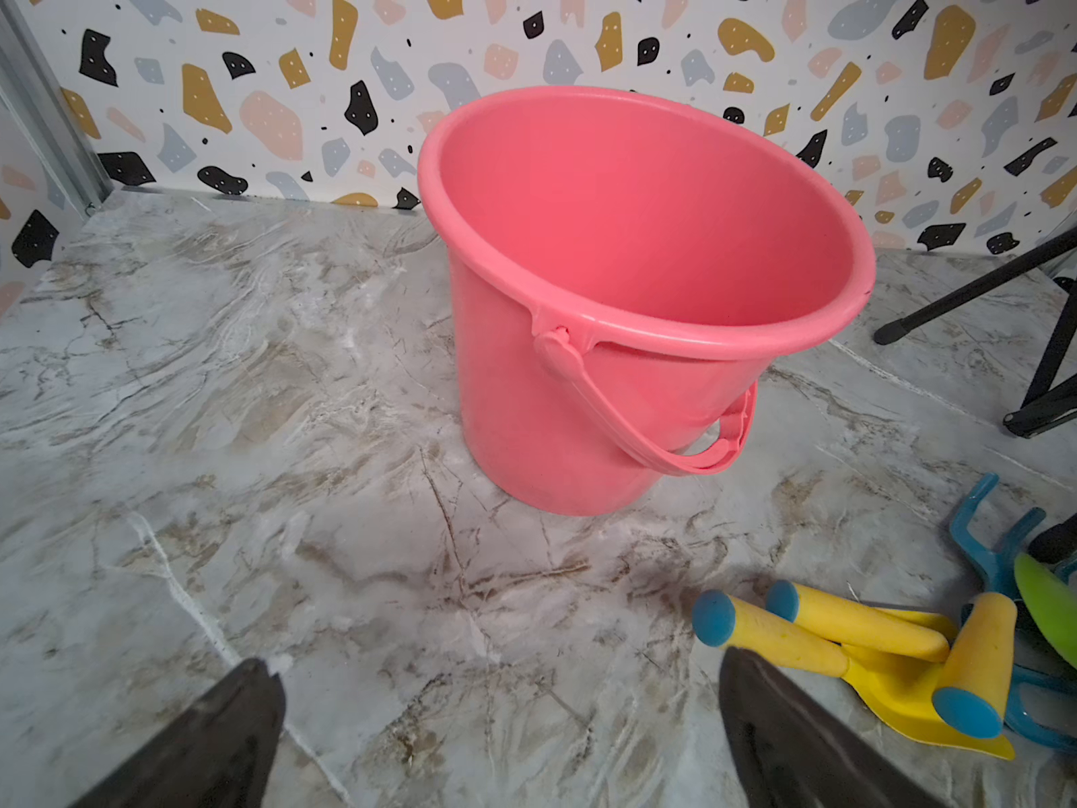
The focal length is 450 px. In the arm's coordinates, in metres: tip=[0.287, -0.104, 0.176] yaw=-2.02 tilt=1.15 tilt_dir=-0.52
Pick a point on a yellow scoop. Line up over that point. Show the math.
Yellow scoop: at (892, 680)
Going straight down, the gripper lands at: (452, 755)
Gap right in the image ≈ 0.250 m
Gap up in the image ≈ 0.033 m
Image right, in the arm's axes = (cos(yaw), sin(yaw)) = (cos(-2.02), sin(-2.02)) = (-0.434, -0.901)
Image up, in the arm's axes = (-sin(yaw), cos(yaw)) = (0.901, -0.434)
Move = gap right × image right + gap up × image up = 0.250 × (-0.434, -0.901) + 0.033 × (0.901, -0.434) = (-0.079, -0.240) m
Target = tip + move = (0.287, -0.104) + (-0.079, -0.240) = (0.208, -0.344) m
Distance to move = √((-0.079)² + (-0.240)²) = 0.253 m
Lined up before moving (within 0.02 m)? 0.253 ≥ 0.02, so no
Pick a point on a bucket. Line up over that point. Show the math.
Bucket: at (659, 256)
Going straight down, the gripper lands at: (452, 755)
Gap right in the image ≈ 0.120 m
Gap up in the image ≈ 0.259 m
Image right, in the arm's axes = (cos(yaw), sin(yaw)) = (cos(-2.02), sin(-2.02)) = (-0.434, -0.901)
Image up, in the arm's axes = (-sin(yaw), cos(yaw)) = (0.901, -0.434)
Move = gap right × image right + gap up × image up = 0.120 × (-0.434, -0.901) + 0.259 × (0.901, -0.434) = (0.181, -0.221) m
Target = tip + move = (0.287, -0.104) + (0.181, -0.221) = (0.468, -0.325) m
Distance to move = √(0.181² + (-0.221)²) = 0.286 m
Lined up before moving (within 0.02 m)? 0.286 ≥ 0.02, so no
